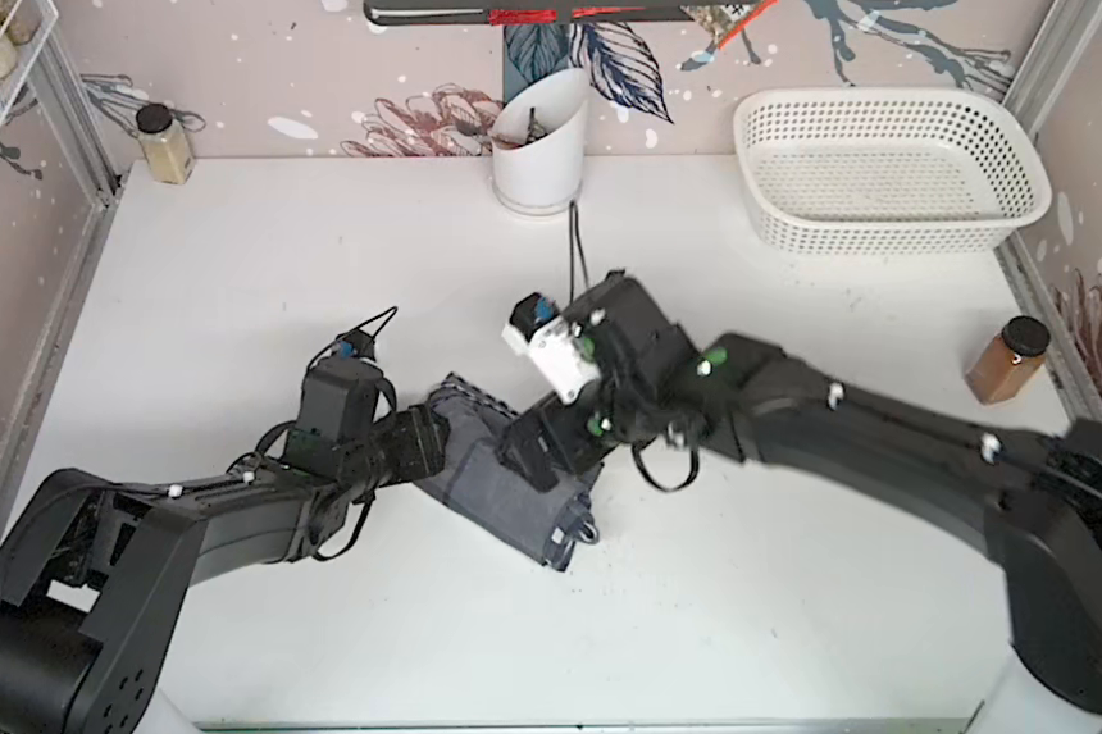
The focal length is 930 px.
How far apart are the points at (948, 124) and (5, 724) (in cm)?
120.7
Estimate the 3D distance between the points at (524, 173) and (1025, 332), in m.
0.561
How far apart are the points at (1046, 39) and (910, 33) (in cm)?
14.9
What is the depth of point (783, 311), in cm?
108.2
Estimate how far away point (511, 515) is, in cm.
86.0
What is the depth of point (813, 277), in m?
1.111
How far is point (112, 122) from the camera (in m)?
1.223
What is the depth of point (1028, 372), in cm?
96.6
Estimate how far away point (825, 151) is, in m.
1.251
